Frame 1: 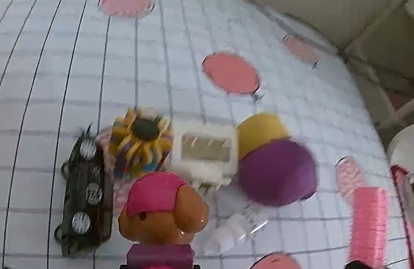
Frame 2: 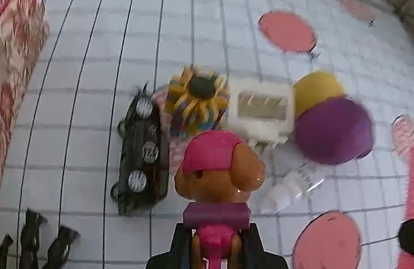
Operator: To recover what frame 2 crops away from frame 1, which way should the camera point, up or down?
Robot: Up
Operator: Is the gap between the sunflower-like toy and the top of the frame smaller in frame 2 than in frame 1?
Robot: Yes
